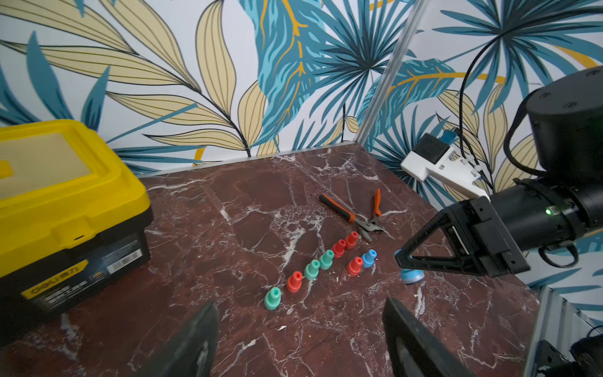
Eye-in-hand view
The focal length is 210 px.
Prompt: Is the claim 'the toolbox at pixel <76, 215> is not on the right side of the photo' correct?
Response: yes

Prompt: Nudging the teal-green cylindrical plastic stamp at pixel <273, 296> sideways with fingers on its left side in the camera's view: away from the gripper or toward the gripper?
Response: toward the gripper

